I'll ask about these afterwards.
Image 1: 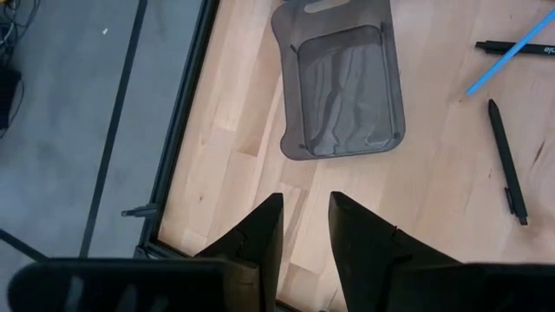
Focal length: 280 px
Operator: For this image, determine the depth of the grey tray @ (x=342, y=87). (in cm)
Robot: Roughly 39.5 cm.
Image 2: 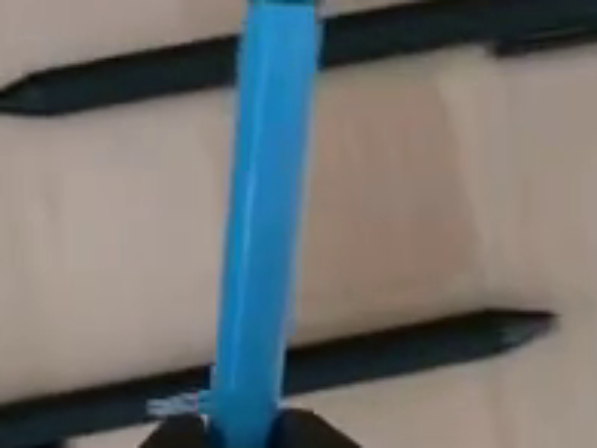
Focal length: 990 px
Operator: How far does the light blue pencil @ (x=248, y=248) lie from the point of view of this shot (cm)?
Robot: Depth: 9.6 cm.
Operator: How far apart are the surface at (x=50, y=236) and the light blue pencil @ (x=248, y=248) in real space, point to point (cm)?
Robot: Somewhere around 12.5 cm.
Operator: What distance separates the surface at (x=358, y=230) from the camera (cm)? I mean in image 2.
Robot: Maybe 20.7 cm.
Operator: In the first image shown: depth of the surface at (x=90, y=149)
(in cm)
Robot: Somewhere near 188.0 cm.
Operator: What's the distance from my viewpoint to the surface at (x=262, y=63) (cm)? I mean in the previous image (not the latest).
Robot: It's 44.4 cm away.
